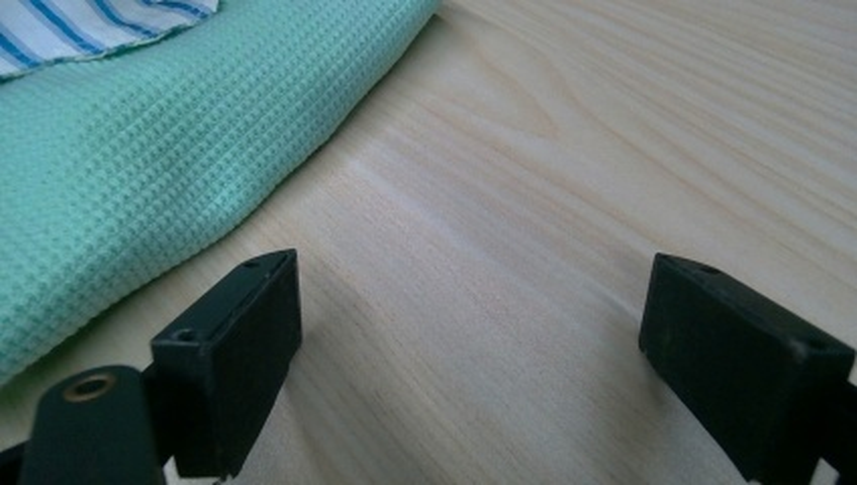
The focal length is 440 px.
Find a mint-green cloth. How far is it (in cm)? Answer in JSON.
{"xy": [158, 134], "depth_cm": 10.6}
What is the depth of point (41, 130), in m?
0.104
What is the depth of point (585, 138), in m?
0.134
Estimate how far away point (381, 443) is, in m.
0.093
